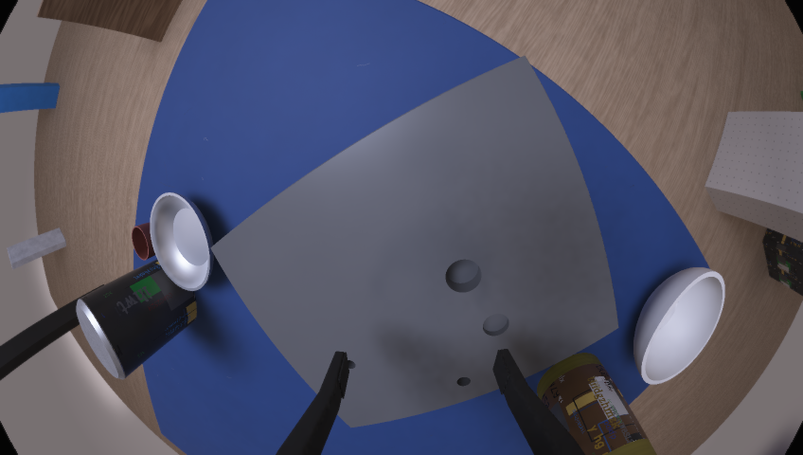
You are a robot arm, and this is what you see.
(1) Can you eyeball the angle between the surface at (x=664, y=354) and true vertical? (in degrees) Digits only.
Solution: 32
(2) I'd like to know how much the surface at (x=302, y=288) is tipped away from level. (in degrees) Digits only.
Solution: 0
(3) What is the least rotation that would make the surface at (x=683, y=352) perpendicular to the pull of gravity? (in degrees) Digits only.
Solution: 74
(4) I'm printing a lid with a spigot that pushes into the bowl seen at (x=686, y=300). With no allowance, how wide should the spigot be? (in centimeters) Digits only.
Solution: 10
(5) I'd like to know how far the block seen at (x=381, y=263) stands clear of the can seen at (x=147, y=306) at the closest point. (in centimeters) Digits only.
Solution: 9
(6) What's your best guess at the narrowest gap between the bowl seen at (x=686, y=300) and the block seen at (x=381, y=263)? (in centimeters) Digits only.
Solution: 3
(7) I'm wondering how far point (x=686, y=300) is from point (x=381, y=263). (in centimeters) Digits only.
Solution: 27
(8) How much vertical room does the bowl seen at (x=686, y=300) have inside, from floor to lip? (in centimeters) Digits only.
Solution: 4
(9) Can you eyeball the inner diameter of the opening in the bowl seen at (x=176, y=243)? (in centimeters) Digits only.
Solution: 8
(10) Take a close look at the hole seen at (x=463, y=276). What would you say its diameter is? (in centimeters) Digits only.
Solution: 2
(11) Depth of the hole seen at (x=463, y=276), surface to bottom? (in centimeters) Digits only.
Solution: 1
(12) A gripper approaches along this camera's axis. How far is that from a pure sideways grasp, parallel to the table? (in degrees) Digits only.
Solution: 74
